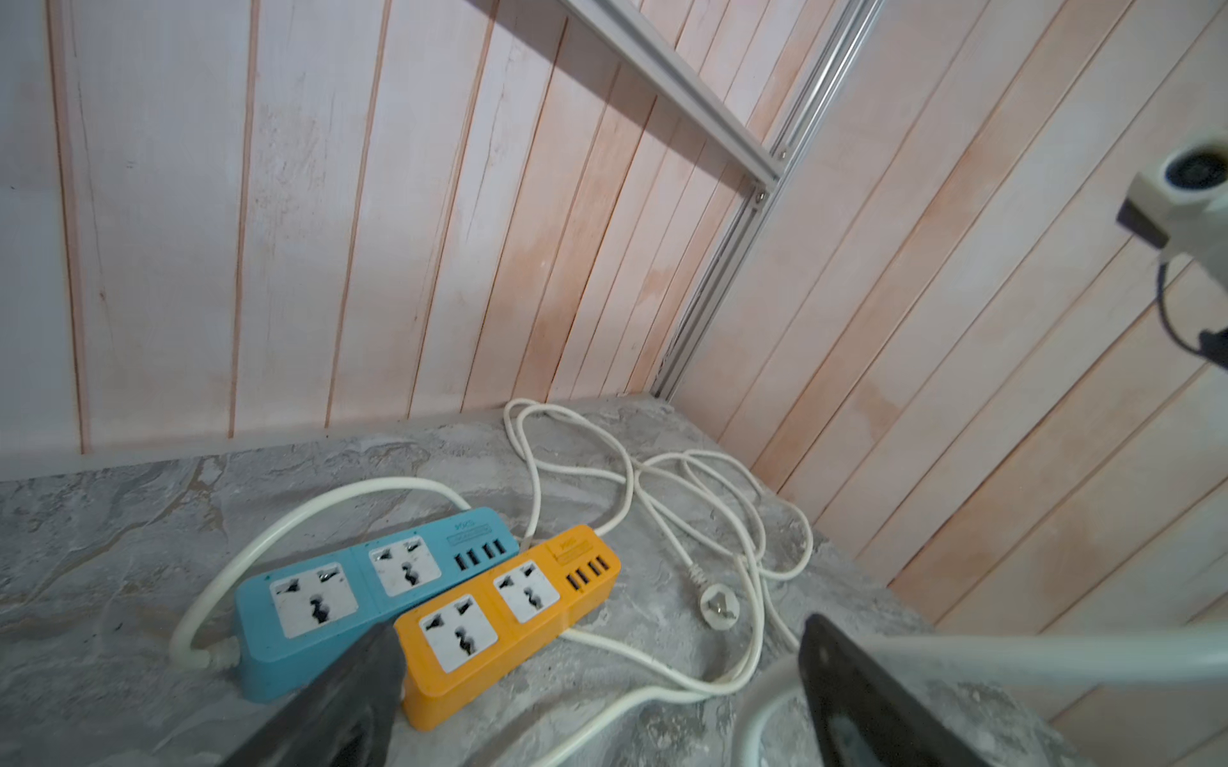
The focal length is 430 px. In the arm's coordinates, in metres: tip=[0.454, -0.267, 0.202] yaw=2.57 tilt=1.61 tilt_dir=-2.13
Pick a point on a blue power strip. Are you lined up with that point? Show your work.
Blue power strip: pixel (263, 631)
Where the gripper would land, going straight down: below the image
Error right in the image ~ -0.116 m
Error up in the image ~ 0.080 m
Image right, in the arm's axes = (cos(yaw), sin(yaw)) = (cos(2.57), sin(2.57)) = (-0.841, 0.541)
Image up, in the arm's axes = (-sin(yaw), cos(yaw)) = (-0.541, -0.841)
Move = error right * image right + error up * image up = -0.116 * (-0.841, 0.541) + 0.080 * (-0.541, -0.841) = (0.054, -0.130) m
New position = tip + move = (0.454, -0.267) + (0.054, -0.130) = (0.508, -0.397) m
Distance to move = sqrt(0.054**2 + (-0.130)**2) = 0.141 m
Lined up (within 0.02 m)? 0.141 >= 0.02, so no
